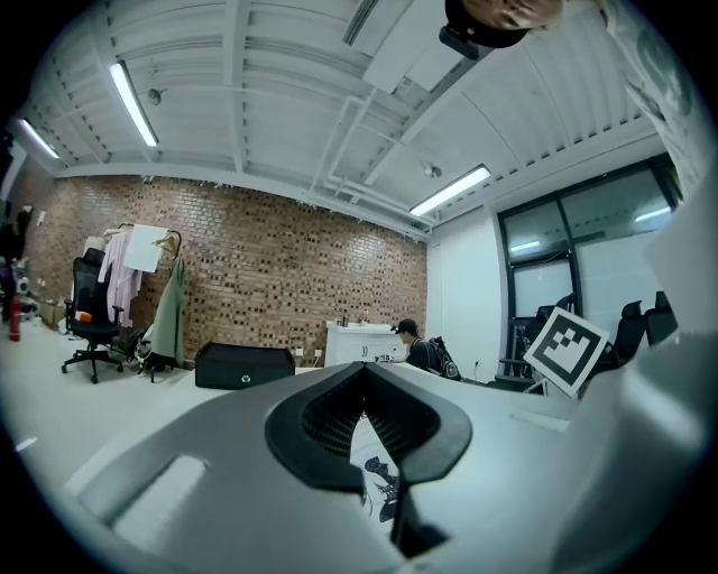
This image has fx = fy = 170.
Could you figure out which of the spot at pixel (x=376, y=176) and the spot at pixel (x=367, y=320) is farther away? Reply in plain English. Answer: Checking the spot at pixel (x=376, y=176) against the spot at pixel (x=367, y=320), the farther from the camera turns out to be the spot at pixel (x=367, y=320).
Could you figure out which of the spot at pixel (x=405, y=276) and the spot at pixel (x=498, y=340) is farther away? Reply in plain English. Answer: Checking the spot at pixel (x=405, y=276) against the spot at pixel (x=498, y=340), the farther from the camera turns out to be the spot at pixel (x=405, y=276).
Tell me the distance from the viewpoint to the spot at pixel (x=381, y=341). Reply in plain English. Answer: The spot at pixel (x=381, y=341) sits 1.97 meters from the camera.
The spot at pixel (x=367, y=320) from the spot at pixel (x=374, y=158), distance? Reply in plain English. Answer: The direct distance between the spot at pixel (x=367, y=320) and the spot at pixel (x=374, y=158) works out to 2.23 meters.
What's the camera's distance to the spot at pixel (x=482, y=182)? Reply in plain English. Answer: The range from the camera to the spot at pixel (x=482, y=182) is 1.91 meters.
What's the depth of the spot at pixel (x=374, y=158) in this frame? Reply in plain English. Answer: The distance from the camera to the spot at pixel (x=374, y=158) is 1.88 meters.
